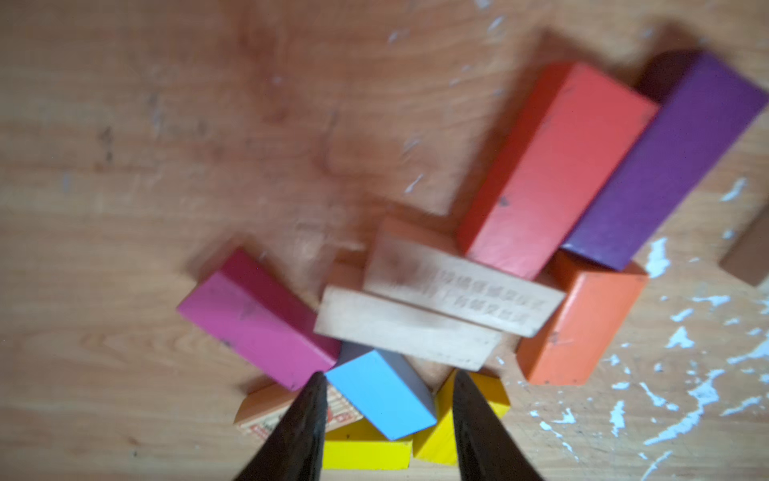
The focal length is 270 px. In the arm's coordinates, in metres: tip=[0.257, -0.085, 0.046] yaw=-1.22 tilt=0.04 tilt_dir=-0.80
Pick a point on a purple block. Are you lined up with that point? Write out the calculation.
Purple block: pixel (241, 306)
Going straight down, the gripper lands at: (387, 336)
Error right in the picture ≈ -0.056 m
Error up in the picture ≈ 0.017 m
Picture right, in the arm's axes = (cos(yaw), sin(yaw)) = (cos(-1.22), sin(-1.22)) = (0.344, -0.939)
Picture up, in the arm's axes = (-sin(yaw), cos(yaw)) = (0.939, 0.344)
Move = error right × picture right + error up × picture up = -0.056 × (0.344, -0.939) + 0.017 × (0.939, 0.344) = (-0.003, 0.058) m
New position = tip + move = (0.257, -0.085) + (-0.003, 0.058) = (0.254, -0.027) m
Distance to move = √((-0.003)² + 0.058²) = 0.058 m
Lined up (within 0.02 m)? 0.058 ≥ 0.02, so no
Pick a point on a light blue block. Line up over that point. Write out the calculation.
Light blue block: pixel (375, 378)
Going straight down, the gripper lands at: (387, 336)
Error right in the picture ≈ -0.005 m
Error up in the picture ≈ -0.024 m
Picture right, in the arm's axes = (cos(yaw), sin(yaw)) = (cos(-1.22), sin(-1.22)) = (0.344, -0.939)
Picture up, in the arm's axes = (-sin(yaw), cos(yaw)) = (0.939, 0.344)
Move = error right × picture right + error up × picture up = -0.005 × (0.344, -0.939) + (-0.024) × (0.939, 0.344) = (-0.024, -0.004) m
New position = tip + move = (0.257, -0.085) + (-0.024, -0.004) = (0.233, -0.089) m
Distance to move = √((-0.024)² + (-0.004)²) = 0.024 m
Lined up already (within 0.02 m)? 0.024 ≥ 0.02, so no
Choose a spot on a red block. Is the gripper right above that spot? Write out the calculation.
Red block: pixel (583, 119)
Going straight down, the gripper lands at: (387, 336)
Error right in the picture ≈ 0.058 m
Error up in the picture ≈ 0.080 m
Picture right, in the arm's axes = (cos(yaw), sin(yaw)) = (cos(-1.22), sin(-1.22)) = (0.344, -0.939)
Picture up, in the arm's axes = (-sin(yaw), cos(yaw)) = (0.939, 0.344)
Move = error right × picture right + error up × picture up = 0.058 × (0.344, -0.939) + 0.080 × (0.939, 0.344) = (0.095, -0.027) m
New position = tip + move = (0.257, -0.085) + (0.095, -0.027) = (0.352, -0.112) m
Distance to move = √(0.095² + (-0.027)²) = 0.099 m
Lined up (within 0.02 m)? 0.099 ≥ 0.02, so no
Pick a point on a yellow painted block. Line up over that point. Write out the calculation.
Yellow painted block: pixel (433, 441)
Going straight down, the gripper lands at: (387, 336)
Error right in the picture ≈ 0.024 m
Error up in the picture ≈ -0.073 m
Picture right, in the arm's axes = (cos(yaw), sin(yaw)) = (cos(-1.22), sin(-1.22)) = (0.344, -0.939)
Picture up, in the arm's axes = (-sin(yaw), cos(yaw)) = (0.939, 0.344)
Move = error right × picture right + error up × picture up = 0.024 × (0.344, -0.939) + (-0.073) × (0.939, 0.344) = (-0.060, -0.048) m
New position = tip + move = (0.257, -0.085) + (-0.060, -0.048) = (0.197, -0.133) m
Distance to move = √((-0.060)² + (-0.048)²) = 0.077 m
Lined up already (within 0.02 m)? 0.077 ≥ 0.02, so no
